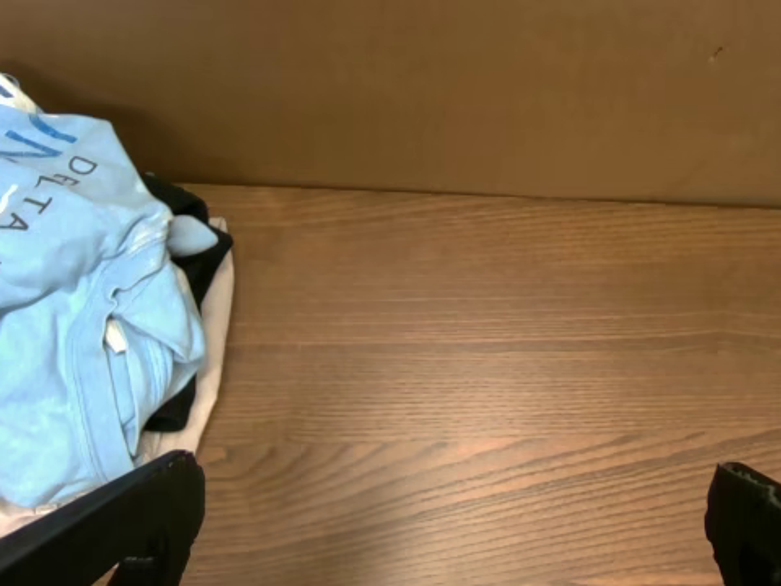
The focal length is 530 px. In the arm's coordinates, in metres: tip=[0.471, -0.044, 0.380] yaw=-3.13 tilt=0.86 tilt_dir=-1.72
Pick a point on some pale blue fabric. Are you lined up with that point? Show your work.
Pale blue fabric: pixel (54, 225)
Where the gripper would land if lowered vertically: (371, 501)
Gap right in the image ≈ -0.190 m
Gap up in the image ≈ 0.138 m
Image right, in the arm's axes = (cos(yaw), sin(yaw)) = (cos(-3.13), sin(-3.13)) = (-1.000, -0.012)
Image up, in the arm's axes = (-sin(yaw), cos(yaw)) = (0.012, -1.000)
Move = gap right · image right + gap up · image up = -0.190 · (-1.000, -0.012) + 0.138 · (0.012, -1.000) = (0.192, -0.136) m
Goal = tip + move = (0.471, -0.044) + (0.192, -0.136) = (0.663, -0.180) m
Length of the move = √(0.192² + (-0.136)²) = 0.235 m
Lined up (within 0.02 m)? 0.235 ≥ 0.02, so no
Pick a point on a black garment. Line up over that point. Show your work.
Black garment: pixel (199, 269)
Where the gripper would land if lowered vertically: (371, 501)
Gap right in the image ≈ -0.150 m
Gap up in the image ≈ 0.171 m
Image right, in the arm's axes = (cos(yaw), sin(yaw)) = (cos(-3.13), sin(-3.13)) = (-1.000, -0.012)
Image up, in the arm's axes = (-sin(yaw), cos(yaw)) = (0.012, -1.000)
Move = gap right · image right + gap up · image up = -0.150 · (-1.000, -0.012) + 0.171 · (0.012, -1.000) = (0.152, -0.169) m
Goal = tip + move = (0.471, -0.044) + (0.152, -0.169) = (0.623, -0.213) m
Length of the move = √(0.152² + (-0.169)²) = 0.227 m
Already lined up (within 0.02 m)? 0.227 ≥ 0.02, so no
